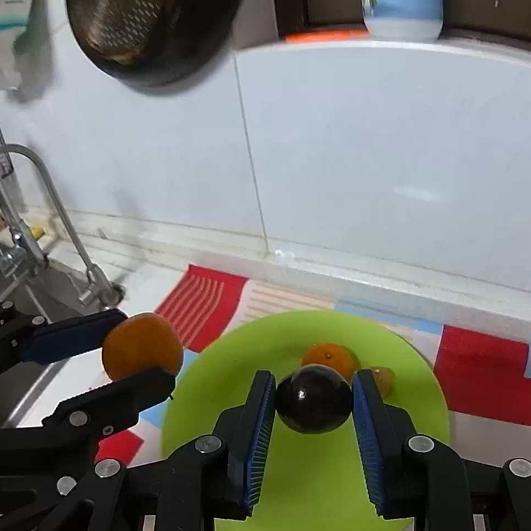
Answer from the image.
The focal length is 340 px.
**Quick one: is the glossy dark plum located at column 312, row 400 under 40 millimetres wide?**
Yep.

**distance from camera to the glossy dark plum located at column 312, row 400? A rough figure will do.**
About 109 millimetres from the camera.

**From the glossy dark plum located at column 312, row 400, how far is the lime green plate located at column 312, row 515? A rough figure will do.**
Straight line: 139 millimetres.

